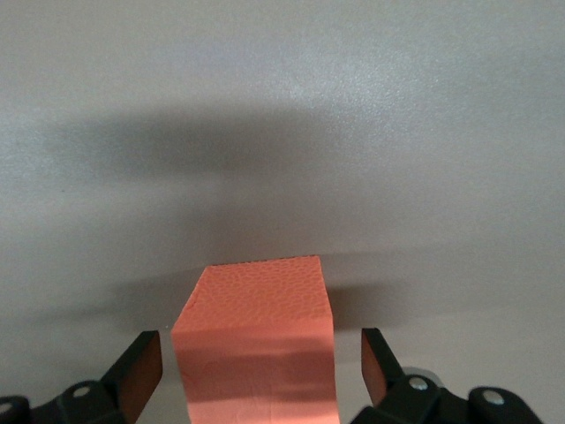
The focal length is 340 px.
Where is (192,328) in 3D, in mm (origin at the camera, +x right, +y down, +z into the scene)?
(-33, 40, 120)

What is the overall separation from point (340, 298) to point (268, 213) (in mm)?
57

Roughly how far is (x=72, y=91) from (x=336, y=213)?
130 millimetres

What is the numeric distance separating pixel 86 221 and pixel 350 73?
14.0 centimetres

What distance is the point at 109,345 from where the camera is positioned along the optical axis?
7.02 inches

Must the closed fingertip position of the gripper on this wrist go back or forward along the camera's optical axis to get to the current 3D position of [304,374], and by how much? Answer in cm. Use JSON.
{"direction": "back", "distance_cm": 4.2}

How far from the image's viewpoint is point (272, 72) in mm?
147

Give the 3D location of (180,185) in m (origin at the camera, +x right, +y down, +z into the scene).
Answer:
(-0.048, -0.013, 0.158)

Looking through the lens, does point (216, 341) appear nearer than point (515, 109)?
Yes

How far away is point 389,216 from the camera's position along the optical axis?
16.2cm

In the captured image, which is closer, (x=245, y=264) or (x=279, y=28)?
(x=279, y=28)

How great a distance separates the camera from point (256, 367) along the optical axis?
12.1 cm

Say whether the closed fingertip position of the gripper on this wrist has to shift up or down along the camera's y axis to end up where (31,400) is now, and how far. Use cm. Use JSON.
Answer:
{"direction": "down", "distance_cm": 4.3}

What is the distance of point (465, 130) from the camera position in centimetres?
15.3

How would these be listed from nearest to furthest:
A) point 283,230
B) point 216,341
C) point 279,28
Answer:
point 216,341
point 279,28
point 283,230

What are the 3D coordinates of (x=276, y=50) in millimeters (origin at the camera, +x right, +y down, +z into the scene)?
(-3, -69, 145)

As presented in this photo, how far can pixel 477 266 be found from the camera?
0.551 ft

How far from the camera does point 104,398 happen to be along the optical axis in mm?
102

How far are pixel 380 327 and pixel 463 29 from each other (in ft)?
0.469

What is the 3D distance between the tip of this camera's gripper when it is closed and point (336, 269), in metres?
0.049

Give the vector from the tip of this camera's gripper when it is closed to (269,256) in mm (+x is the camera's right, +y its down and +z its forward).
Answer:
(3, -39, 4)

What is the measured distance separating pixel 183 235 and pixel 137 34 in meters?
0.090

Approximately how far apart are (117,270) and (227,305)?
71mm

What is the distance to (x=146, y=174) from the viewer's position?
0.516ft

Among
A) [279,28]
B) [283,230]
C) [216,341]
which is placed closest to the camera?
[216,341]

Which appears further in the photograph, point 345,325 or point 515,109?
point 345,325

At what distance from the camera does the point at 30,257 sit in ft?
0.547
